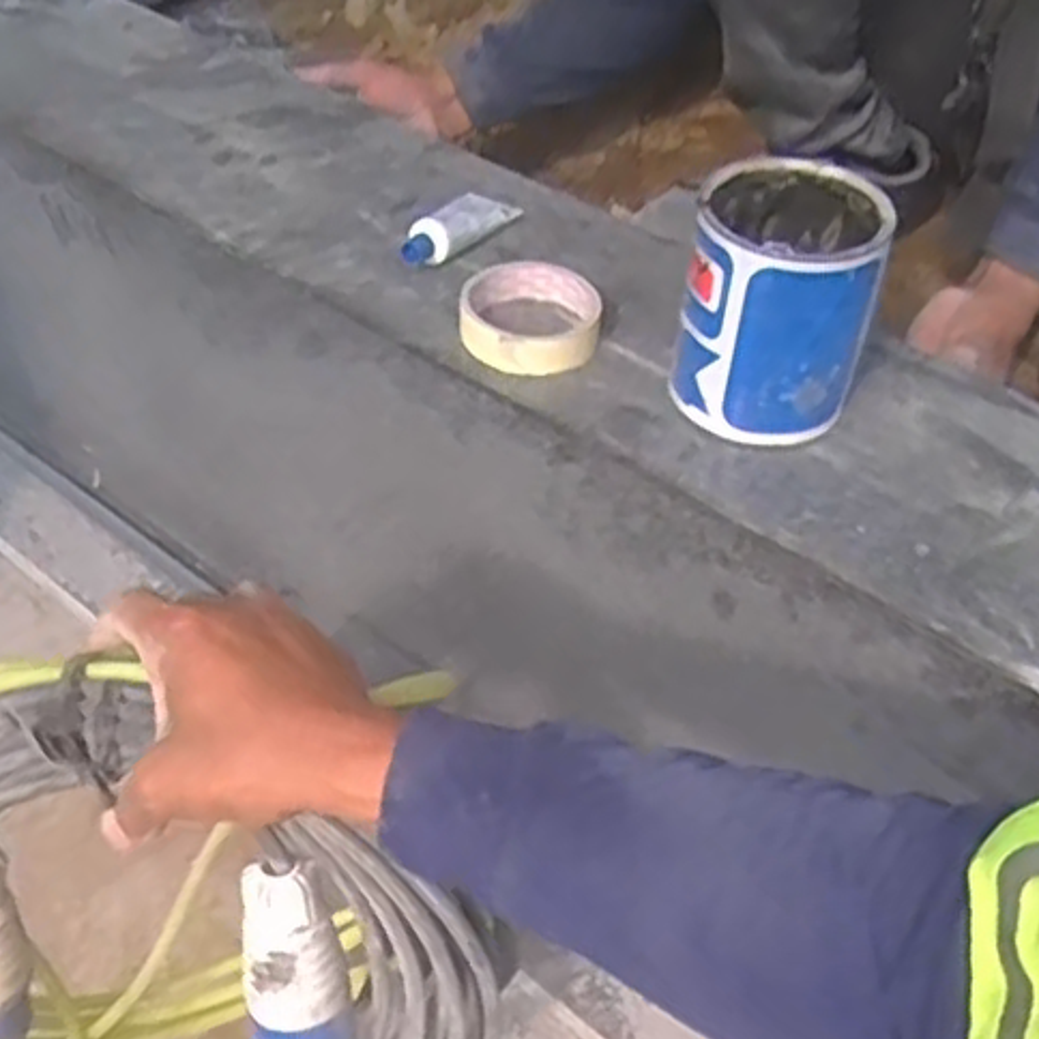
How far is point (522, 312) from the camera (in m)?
0.72
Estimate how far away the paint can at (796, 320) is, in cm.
66.6
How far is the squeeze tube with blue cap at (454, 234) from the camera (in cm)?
80.3
